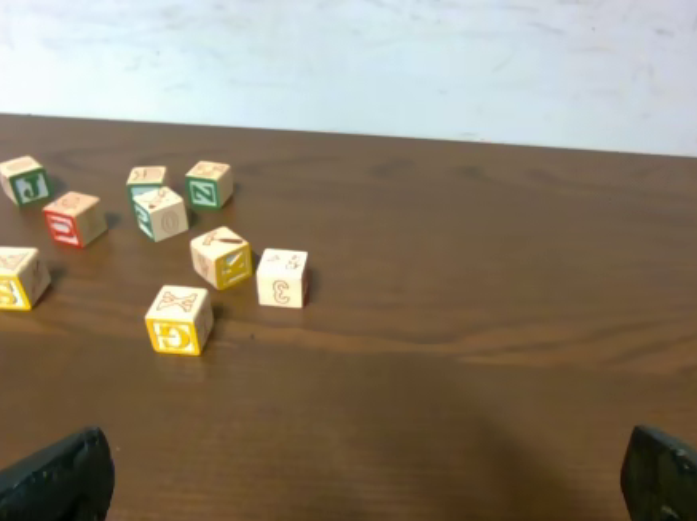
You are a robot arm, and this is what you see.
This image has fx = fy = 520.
Q: narrower than 0.08 m, the squared-up cube at (x=181, y=319)? (Y/N)
A: Y
Q: What is the depth value of the squared-up cube at (x=181, y=319) in m? Reply in plain English.
A: From where the picture was taken, the squared-up cube at (x=181, y=319) is about 0.304 m away.
